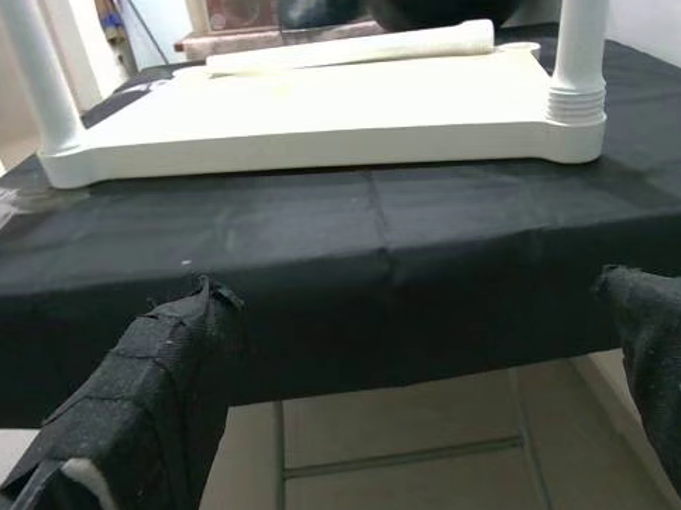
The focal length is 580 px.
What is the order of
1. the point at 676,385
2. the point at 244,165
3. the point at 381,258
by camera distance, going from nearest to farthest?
the point at 676,385
the point at 381,258
the point at 244,165

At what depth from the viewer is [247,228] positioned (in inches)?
16.96

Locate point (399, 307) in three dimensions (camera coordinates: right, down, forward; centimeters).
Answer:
(4.0, 3.5, 38.2)

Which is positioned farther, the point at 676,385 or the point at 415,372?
the point at 415,372

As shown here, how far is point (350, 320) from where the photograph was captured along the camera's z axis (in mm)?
383

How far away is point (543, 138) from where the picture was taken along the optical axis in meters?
0.480

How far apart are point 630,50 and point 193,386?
35.30 inches

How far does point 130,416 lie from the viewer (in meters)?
0.069

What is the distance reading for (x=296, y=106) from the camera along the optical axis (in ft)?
2.038

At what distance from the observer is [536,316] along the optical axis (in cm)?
38.6

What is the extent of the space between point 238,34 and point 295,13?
142mm

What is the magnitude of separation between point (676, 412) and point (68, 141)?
1.857 ft

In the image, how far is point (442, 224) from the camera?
0.399 meters

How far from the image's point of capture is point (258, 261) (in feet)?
1.263

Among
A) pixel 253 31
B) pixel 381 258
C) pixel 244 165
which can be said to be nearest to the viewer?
pixel 381 258

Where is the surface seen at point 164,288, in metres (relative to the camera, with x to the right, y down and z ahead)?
(-0.114, 0.021, 0.383)

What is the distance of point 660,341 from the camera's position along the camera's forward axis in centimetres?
8.2

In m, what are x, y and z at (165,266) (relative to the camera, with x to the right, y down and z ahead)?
(-0.115, 0.008, 0.392)

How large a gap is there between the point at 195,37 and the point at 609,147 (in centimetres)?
113.3

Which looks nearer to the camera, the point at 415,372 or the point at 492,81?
the point at 415,372

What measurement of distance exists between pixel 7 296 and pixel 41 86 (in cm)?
22.1

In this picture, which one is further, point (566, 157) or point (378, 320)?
point (566, 157)

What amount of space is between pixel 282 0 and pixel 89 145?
0.916m
